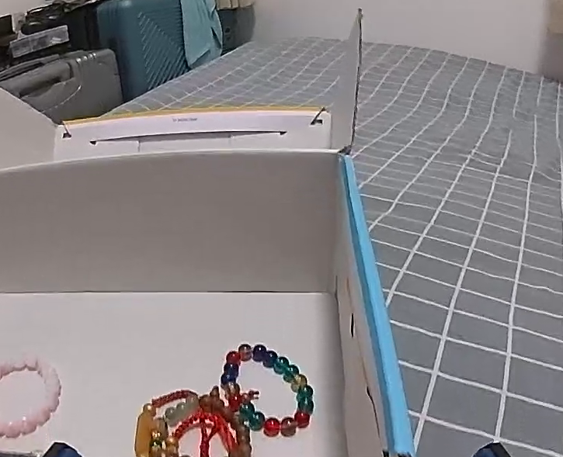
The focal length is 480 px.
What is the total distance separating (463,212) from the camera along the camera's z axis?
52.9 cm

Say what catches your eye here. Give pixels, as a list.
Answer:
- multicolour bracelet (270, 391)

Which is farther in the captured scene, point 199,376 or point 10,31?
point 10,31

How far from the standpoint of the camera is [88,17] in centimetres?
103.2

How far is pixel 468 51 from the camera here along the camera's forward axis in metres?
1.163

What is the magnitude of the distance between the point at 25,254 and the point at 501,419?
38.7 cm

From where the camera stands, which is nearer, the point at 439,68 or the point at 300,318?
the point at 300,318

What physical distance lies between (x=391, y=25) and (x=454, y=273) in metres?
1.034

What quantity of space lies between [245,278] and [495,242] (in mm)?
268

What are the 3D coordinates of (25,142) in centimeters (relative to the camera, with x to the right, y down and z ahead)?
(-29.1, -11.0, 49.0)

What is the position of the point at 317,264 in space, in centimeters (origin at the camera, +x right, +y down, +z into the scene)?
(2.8, 2.8, 36.6)

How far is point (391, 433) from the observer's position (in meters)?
0.137

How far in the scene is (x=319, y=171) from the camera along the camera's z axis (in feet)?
1.074

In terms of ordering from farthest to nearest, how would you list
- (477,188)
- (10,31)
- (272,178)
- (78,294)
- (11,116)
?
(10,31), (477,188), (11,116), (78,294), (272,178)

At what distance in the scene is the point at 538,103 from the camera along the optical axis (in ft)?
3.106

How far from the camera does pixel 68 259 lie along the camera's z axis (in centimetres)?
36.9

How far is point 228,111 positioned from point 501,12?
3.006 ft

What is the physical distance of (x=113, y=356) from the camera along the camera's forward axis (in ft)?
1.055
